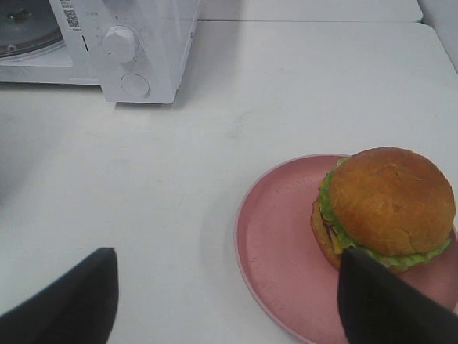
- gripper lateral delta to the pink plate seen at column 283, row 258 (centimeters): right 5.8
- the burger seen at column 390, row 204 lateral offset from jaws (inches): right 5.2
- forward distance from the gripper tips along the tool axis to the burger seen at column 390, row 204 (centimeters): 18.1
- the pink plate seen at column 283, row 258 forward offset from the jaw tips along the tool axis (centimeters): 22.6
